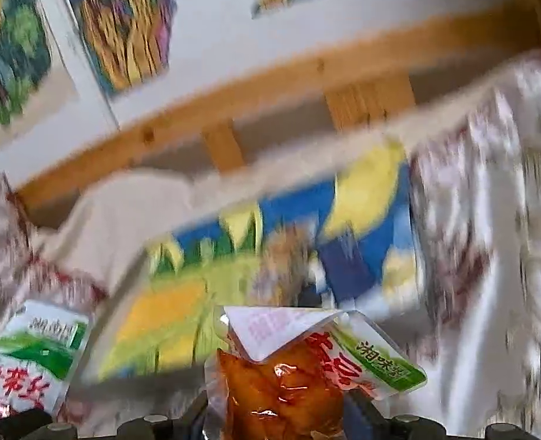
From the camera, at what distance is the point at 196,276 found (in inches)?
20.08

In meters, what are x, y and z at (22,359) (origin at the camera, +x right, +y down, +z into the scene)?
(-0.138, 0.071, 0.206)

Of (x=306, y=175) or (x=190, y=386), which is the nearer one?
(x=190, y=386)

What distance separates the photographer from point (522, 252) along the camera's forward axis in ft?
0.928

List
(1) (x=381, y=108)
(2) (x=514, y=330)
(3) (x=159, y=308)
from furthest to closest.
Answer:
(1) (x=381, y=108) > (3) (x=159, y=308) > (2) (x=514, y=330)

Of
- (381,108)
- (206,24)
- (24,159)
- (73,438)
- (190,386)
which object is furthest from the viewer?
(24,159)

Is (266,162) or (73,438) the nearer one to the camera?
(73,438)

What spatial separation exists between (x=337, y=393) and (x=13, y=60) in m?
0.874

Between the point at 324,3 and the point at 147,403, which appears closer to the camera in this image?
the point at 147,403

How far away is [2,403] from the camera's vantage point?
0.179 m

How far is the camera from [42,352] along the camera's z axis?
21.3 cm

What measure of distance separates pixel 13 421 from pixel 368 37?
1.893ft

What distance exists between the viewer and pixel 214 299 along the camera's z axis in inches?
17.68

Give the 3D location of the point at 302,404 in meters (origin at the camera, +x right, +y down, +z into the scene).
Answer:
(0.010, 0.056, 0.126)

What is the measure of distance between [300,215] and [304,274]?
113 millimetres

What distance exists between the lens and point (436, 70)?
0.552 meters

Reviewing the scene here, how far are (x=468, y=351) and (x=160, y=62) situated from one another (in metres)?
0.638

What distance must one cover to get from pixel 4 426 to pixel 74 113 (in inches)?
27.90

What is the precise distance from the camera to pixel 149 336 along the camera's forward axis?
1.475 ft

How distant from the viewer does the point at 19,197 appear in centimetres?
76.9

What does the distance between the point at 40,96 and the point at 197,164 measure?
36.7 cm

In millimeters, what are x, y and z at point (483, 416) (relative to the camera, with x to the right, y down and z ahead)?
(114, 101, 198)

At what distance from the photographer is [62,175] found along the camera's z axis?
28.84 inches
